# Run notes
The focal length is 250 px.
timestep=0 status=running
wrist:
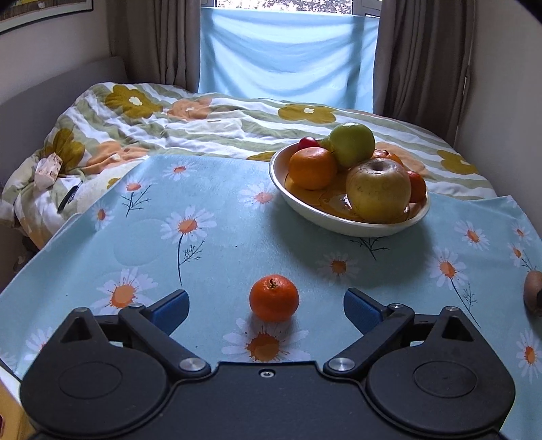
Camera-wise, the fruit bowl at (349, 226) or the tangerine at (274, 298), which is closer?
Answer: the tangerine
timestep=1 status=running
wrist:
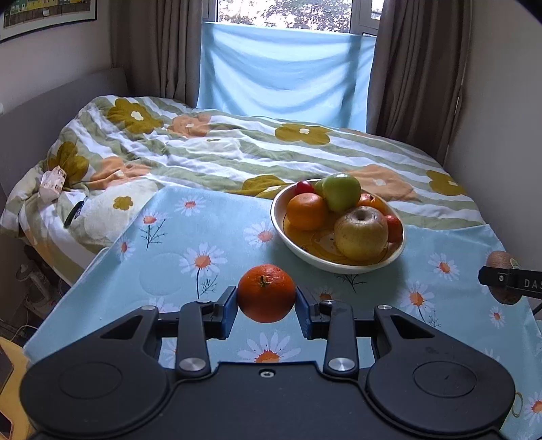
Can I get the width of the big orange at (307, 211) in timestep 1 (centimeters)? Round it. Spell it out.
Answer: six centimetres
